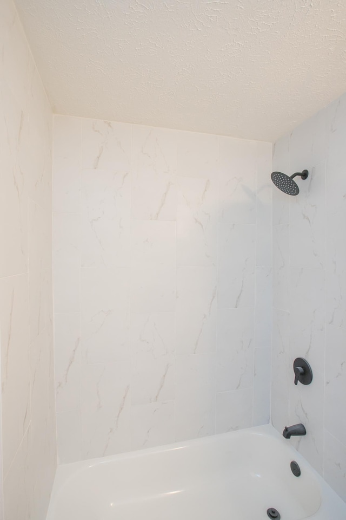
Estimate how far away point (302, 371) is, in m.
1.390
